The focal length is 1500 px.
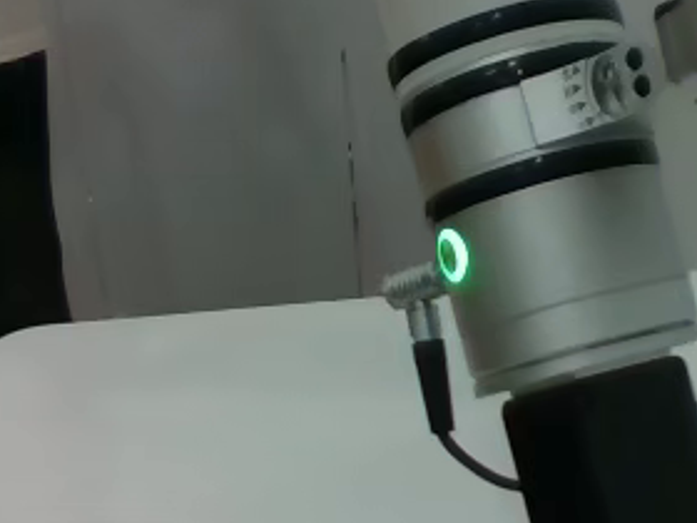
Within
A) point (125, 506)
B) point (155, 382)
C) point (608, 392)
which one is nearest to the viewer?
point (608, 392)

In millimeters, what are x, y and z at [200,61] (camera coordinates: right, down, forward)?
(-173, -237, 1839)

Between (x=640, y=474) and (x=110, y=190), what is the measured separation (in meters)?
1.628

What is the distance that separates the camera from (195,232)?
1921 mm

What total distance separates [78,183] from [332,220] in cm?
30.9

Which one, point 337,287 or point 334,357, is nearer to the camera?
point 334,357

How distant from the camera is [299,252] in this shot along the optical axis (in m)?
1.940

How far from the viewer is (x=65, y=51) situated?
1.827m

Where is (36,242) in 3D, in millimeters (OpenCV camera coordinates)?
(-290, -16, 1462)

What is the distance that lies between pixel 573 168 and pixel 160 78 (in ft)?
5.140

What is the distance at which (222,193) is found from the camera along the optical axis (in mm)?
1902

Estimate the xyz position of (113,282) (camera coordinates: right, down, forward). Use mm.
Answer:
(-294, 28, 1946)

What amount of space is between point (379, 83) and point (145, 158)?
29.8cm

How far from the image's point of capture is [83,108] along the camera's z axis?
1.854 metres

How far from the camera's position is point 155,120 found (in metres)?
1.863

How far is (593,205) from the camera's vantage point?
0.314 metres

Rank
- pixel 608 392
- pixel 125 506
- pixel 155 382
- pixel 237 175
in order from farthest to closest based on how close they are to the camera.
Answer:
pixel 237 175, pixel 155 382, pixel 125 506, pixel 608 392

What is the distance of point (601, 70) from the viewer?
31.4 centimetres

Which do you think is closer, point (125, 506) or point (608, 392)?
point (608, 392)

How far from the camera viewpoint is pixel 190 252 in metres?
1.932

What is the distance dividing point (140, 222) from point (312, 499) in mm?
1348

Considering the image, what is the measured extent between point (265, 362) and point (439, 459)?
12.3 centimetres
